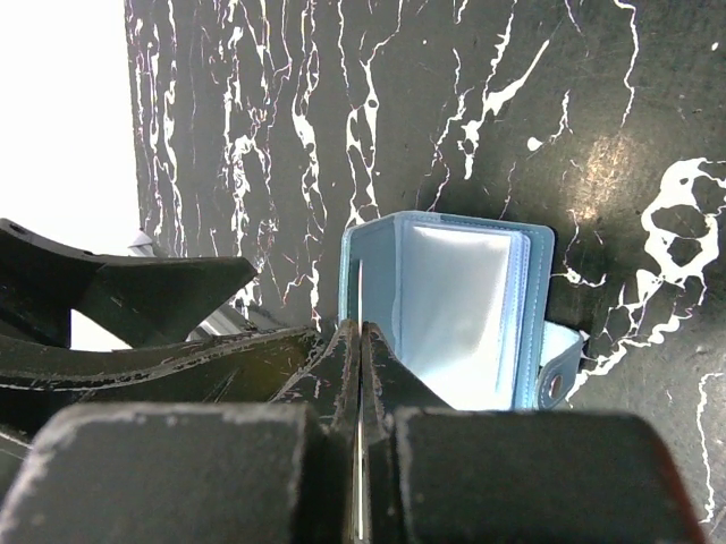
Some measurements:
**Estimate the real-world distance between the spot at pixel (x=541, y=246) and the spot at pixel (x=65, y=101). In cm, please. Number only.**
52.7

**Estimate the real-world distance between the spot at pixel (x=530, y=404) and the spot at pixel (x=652, y=388). In cm, please. Number only.**
4.7

**Estimate the real-world distance between the spot at pixel (x=268, y=282) and the spot at pixel (x=17, y=350). In cm, please. Number only.**
23.6

**The spot at pixel (x=541, y=246) is how far from the camera in cm? Number only.**
18.3

**which is nearer, the spot at pixel (x=17, y=350) or the spot at pixel (x=268, y=282)**
spot at pixel (x=17, y=350)

**Compare the spot at pixel (x=65, y=101) with the spot at pixel (x=652, y=388): which one is closer to the camera?**
spot at pixel (x=652, y=388)

